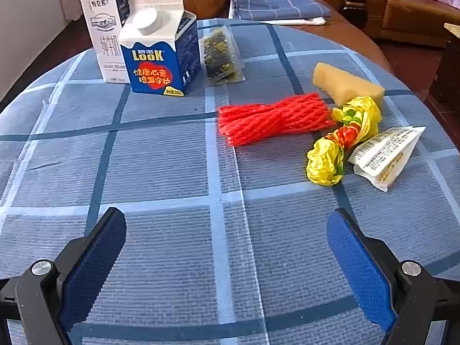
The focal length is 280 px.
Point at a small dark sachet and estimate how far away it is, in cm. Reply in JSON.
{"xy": [221, 57], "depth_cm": 35.4}
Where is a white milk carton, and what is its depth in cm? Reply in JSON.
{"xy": [104, 30], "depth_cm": 30.1}
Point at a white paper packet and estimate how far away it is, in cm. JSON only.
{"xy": [387, 152], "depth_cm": 21.8}
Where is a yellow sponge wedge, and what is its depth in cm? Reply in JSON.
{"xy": [345, 84], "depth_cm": 27.9}
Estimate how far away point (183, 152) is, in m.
0.262
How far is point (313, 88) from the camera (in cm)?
32.1
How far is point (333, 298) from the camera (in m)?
0.155
